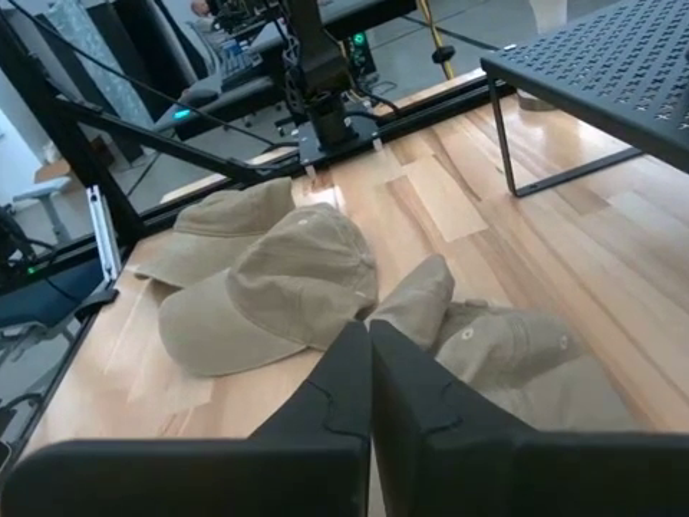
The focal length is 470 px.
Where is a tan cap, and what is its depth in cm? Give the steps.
Location: (411, 309)
Edge pixels: (397, 284), (446, 310)
Apparent size = sqrt((446 - 397)^2 + (310 - 284)^2) = 55 px
Physical size ≈ 4.0 cm
Depth = focal length * physical size / apparent size = 470 * 4.0 / 55 = 34.2 cm
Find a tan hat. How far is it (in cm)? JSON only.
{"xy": [272, 308], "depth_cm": 38.4}
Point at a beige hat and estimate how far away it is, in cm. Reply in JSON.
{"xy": [514, 354], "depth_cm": 26.7}
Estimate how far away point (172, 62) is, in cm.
402.3
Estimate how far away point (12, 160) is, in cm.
409.9
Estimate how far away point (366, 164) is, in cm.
66.5
